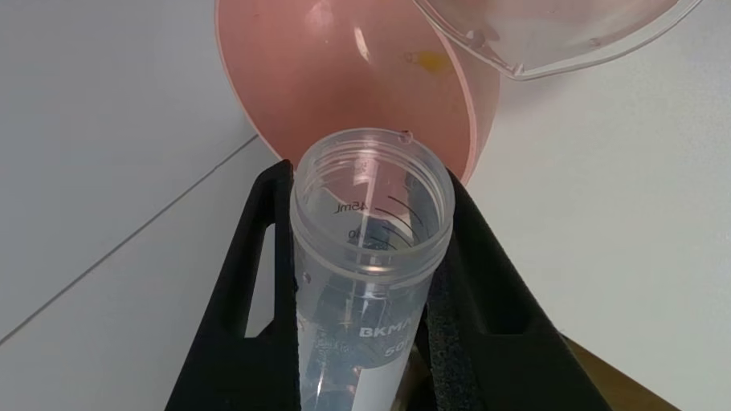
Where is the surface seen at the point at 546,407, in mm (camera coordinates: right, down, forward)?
(23, 26, 70)

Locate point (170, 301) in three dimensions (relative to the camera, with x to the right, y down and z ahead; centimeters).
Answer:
(-19.0, 9.4, 49.1)

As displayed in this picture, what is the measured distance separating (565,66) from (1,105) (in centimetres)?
26.0

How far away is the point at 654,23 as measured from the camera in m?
0.12

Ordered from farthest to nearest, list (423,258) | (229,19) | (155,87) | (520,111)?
(155,87), (520,111), (229,19), (423,258)

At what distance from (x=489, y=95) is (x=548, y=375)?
0.16m

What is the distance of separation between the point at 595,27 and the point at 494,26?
2.5 cm

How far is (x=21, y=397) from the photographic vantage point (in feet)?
1.23

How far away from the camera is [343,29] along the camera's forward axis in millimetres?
291

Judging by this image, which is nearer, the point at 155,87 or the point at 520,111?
the point at 520,111

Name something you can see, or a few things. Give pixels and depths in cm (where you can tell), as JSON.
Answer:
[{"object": "clear graduated test tube", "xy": [365, 246]}, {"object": "pink bowl", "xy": [349, 54], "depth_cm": 30.3}]

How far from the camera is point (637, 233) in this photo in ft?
0.96

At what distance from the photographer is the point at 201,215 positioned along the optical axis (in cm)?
45.9

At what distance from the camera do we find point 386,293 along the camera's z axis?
10.1 cm

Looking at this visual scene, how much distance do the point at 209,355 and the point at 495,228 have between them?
30.5cm

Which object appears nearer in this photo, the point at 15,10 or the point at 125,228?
the point at 15,10

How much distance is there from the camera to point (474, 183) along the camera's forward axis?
13.55 inches

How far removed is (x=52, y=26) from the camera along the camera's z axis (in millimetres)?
247
